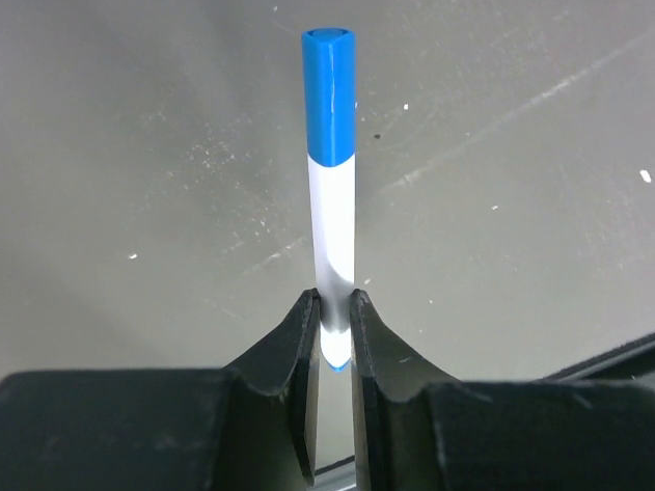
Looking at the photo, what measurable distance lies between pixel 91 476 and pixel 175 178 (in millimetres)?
165

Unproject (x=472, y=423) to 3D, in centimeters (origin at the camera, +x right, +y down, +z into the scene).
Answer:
(1.1, 1.4, 3.1)

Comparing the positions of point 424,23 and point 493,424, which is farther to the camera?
point 424,23

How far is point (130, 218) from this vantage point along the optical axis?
19.1 centimetres

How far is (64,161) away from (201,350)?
0.126 metres

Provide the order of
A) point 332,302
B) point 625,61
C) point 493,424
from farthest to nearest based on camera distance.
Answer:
point 625,61 → point 332,302 → point 493,424

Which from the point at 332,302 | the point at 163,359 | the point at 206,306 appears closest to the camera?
the point at 332,302

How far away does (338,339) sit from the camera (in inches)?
5.75

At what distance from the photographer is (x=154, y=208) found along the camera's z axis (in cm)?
18.8

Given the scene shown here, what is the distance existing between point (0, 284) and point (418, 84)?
0.748 ft

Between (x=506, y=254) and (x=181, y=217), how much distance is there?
165mm

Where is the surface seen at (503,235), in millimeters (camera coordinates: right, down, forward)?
(90, -5, 204)

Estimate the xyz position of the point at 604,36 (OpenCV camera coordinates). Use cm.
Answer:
(10.7, -8.1, 15.4)

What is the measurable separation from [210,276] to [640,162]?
0.215 metres

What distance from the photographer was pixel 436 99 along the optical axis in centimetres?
16.5

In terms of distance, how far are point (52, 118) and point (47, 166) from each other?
0.074ft

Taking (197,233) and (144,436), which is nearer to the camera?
(144,436)

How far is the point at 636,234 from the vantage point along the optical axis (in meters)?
0.207

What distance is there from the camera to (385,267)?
0.213m

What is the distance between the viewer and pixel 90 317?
225mm

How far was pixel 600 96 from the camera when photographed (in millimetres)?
167

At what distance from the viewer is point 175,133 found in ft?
0.554
